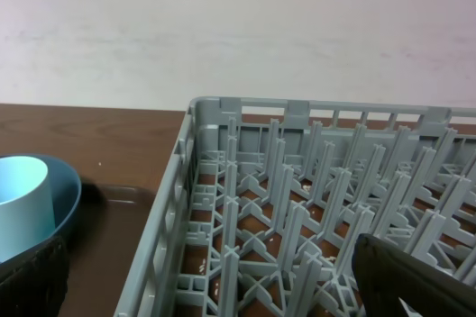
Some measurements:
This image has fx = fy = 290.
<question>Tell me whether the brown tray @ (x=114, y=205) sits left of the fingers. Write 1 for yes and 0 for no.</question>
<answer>1</answer>
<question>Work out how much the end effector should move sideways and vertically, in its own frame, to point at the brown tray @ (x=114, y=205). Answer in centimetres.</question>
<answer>left by 11.1 cm / down by 13.8 cm</answer>
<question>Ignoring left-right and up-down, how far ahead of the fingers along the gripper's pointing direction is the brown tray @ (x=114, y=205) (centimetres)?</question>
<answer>22.9 cm</answer>
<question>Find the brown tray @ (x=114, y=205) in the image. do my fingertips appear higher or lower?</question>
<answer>lower</answer>
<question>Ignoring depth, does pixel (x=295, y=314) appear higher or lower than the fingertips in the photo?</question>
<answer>lower</answer>
